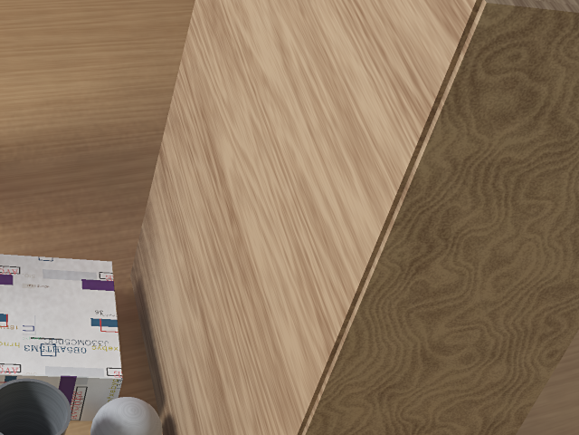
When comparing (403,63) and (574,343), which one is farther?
(574,343)

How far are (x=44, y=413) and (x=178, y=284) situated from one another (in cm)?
17.1

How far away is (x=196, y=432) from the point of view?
3.300 feet

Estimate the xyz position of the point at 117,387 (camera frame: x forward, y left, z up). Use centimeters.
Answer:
(107.8, 16.3, -16.0)

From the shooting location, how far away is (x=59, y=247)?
1275 millimetres

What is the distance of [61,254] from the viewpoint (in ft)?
4.160

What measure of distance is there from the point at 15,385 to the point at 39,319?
0.397 feet

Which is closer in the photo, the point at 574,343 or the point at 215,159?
the point at 215,159

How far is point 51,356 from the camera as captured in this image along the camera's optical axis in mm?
1068

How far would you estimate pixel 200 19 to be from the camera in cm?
103.4

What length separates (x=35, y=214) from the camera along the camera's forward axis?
130.6 centimetres

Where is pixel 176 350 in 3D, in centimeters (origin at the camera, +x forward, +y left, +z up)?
(107.6, 10.6, -12.5)

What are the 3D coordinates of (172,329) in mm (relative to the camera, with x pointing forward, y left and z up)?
(1094, 112, -107)

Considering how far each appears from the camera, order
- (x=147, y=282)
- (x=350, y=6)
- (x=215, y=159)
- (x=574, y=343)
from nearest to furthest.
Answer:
(x=350, y=6)
(x=215, y=159)
(x=147, y=282)
(x=574, y=343)

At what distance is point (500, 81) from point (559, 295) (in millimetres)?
195

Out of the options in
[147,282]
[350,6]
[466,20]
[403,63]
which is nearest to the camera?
[466,20]

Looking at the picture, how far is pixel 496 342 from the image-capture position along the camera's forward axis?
2.481 feet

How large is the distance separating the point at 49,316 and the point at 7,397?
13.0 cm

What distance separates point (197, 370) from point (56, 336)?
0.163 metres

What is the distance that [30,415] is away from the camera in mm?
1013

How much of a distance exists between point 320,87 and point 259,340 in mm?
209

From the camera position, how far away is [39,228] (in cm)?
129.0

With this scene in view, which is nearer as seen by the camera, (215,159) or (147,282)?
(215,159)
